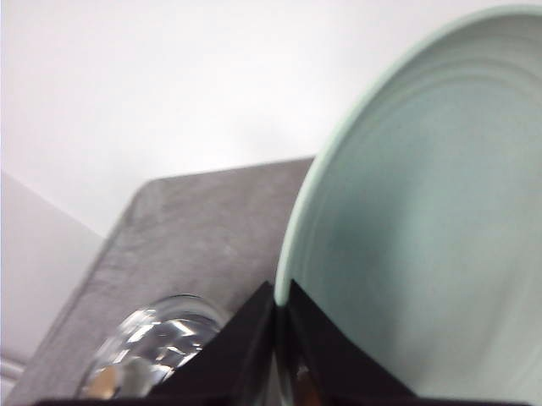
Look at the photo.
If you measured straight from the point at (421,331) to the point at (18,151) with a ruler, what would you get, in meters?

approximately 1.336 meters

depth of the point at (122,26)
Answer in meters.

approximately 0.636 meters

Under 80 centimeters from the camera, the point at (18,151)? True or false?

false

